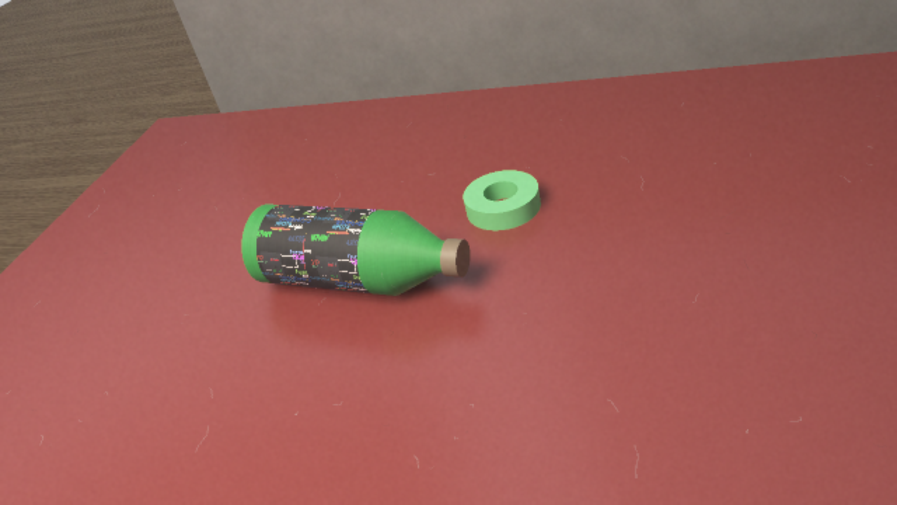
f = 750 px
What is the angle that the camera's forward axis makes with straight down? 54°.
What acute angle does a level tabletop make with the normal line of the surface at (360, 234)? 62°.
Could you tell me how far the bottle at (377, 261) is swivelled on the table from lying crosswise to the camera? 21°.
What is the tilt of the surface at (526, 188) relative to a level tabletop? 0°.
